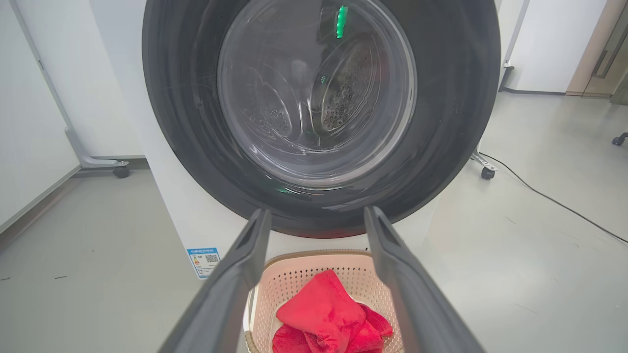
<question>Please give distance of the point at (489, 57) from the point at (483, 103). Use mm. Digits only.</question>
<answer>54</answer>
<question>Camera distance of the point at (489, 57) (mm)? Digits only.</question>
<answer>278</answer>
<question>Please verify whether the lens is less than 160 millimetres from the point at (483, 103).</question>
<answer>No.</answer>
